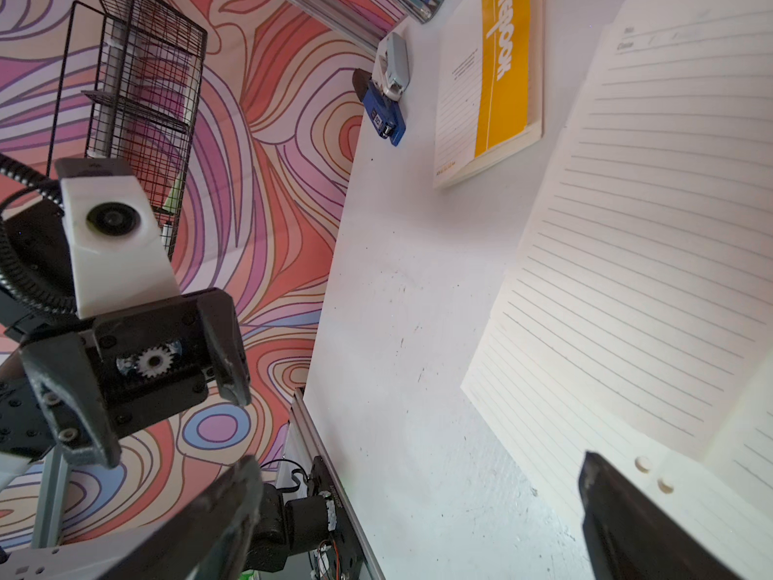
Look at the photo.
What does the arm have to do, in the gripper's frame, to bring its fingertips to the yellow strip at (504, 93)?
right: 72 mm, then up: 101 mm, then forward: 284 mm
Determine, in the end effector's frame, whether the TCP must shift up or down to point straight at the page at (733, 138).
up
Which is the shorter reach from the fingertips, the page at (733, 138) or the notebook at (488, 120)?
the page
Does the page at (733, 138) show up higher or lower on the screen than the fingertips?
higher
